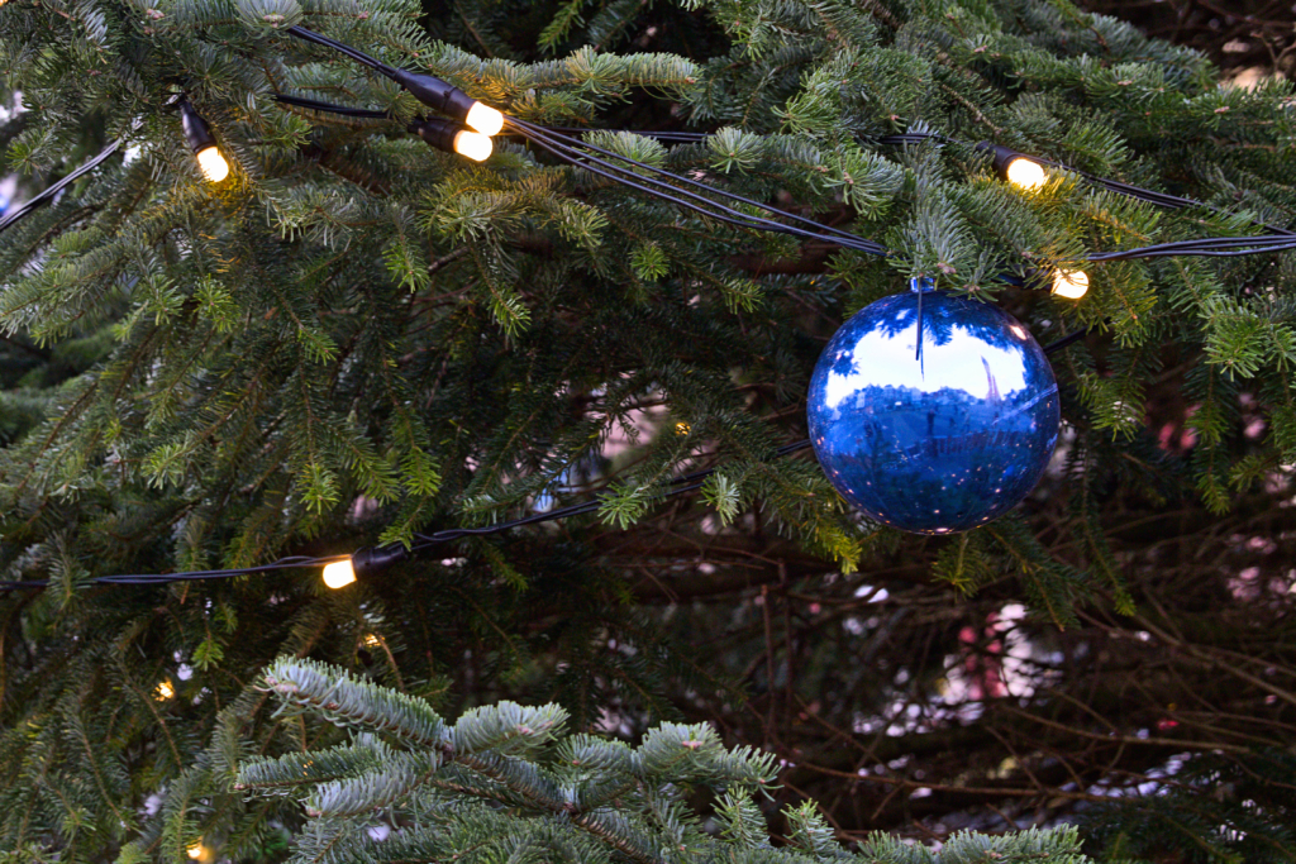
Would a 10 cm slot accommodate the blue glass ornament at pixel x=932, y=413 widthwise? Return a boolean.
false

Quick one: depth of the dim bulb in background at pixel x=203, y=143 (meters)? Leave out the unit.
0.76

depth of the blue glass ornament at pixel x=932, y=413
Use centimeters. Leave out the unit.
67

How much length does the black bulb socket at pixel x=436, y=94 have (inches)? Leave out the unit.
2

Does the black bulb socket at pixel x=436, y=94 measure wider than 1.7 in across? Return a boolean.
false

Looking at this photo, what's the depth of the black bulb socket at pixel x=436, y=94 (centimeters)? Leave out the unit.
74

